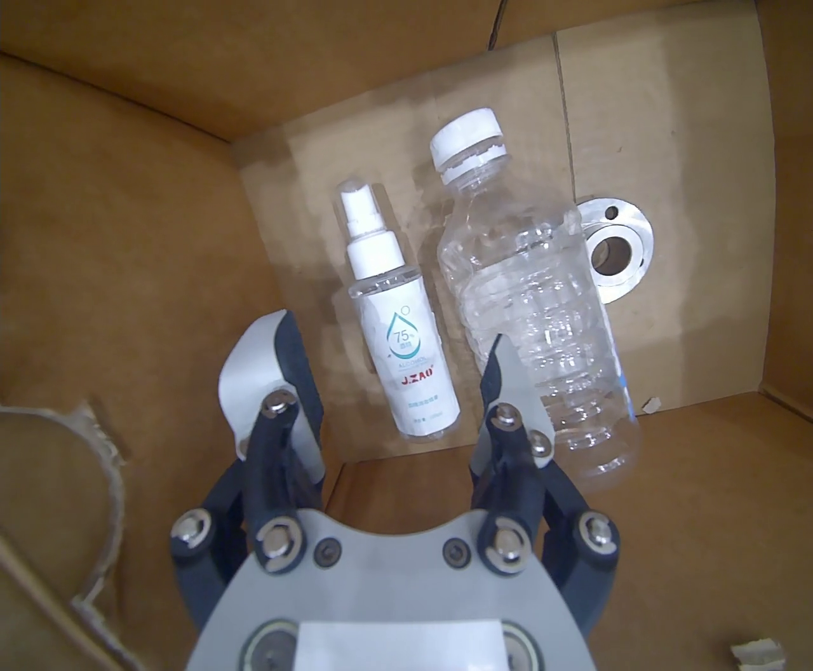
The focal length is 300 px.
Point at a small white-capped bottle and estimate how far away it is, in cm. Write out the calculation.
Location: (388, 294)
Opposite edges: (360, 320), (426, 297)
Size in the image = √((426 − 360)² + (320 − 297)²) = 70 px
Real size ≈ 3.5 cm
Depth = focal length × real size / size in the image = 300 × 3.5 / 70 = 15.0 cm
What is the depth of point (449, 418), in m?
0.165
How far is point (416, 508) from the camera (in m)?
0.177
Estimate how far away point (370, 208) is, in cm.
14.3
